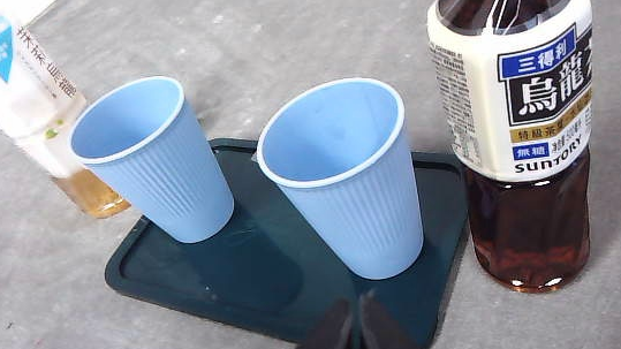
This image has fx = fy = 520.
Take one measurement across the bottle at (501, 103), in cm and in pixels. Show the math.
Physical size ≈ 5.8 cm
Edges: (443, 104), (589, 102)
Size in the image = √((589 − 443)² + (104 − 102)²) = 146 px
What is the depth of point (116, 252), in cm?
41.4
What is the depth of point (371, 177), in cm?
25.5
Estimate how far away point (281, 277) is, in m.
0.353
